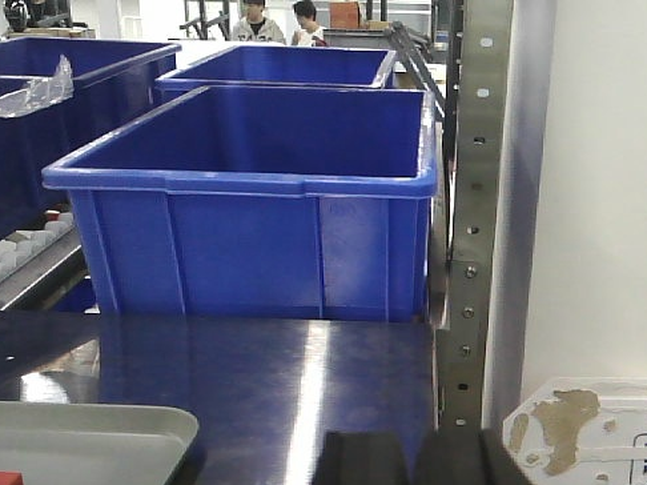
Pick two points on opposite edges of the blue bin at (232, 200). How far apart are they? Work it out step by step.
Actual size ~ 32.5 cm
Opposite edges: (71, 196), (429, 206)
Size in the image = sqrt((429 - 71)**2 + (206 - 196)**2) = 358 px
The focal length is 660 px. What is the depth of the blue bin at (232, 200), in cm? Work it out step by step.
Distance = focal length * actual size / size in the image = 660 * 32.5 / 358 = 59.9 cm
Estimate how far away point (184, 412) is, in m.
0.423
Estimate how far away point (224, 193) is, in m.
0.576
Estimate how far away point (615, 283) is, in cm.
83.5
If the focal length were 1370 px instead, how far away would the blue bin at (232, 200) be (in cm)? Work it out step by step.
Distance = focal length * actual size / size in the image = 1370 * 32.5 / 358 = 124.4 cm
